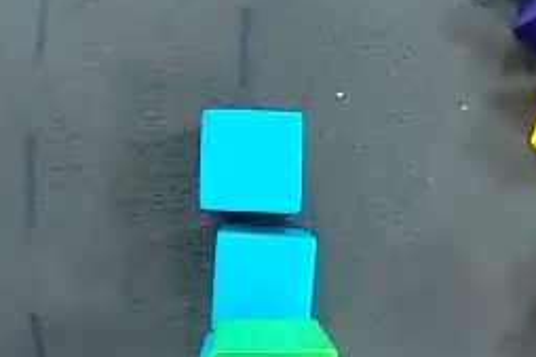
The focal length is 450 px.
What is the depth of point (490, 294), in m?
0.164
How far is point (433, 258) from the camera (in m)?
0.162
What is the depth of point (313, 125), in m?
0.158
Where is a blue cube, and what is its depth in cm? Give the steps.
Pixel: (247, 146)
Edge pixels: (251, 110), (251, 212)
Size in the image = 212 - 110 = 102 px
Real size ≈ 3.0 cm
Distance = focal length · real size / size in the image = 450 · 3.0 / 102 = 13.2 cm
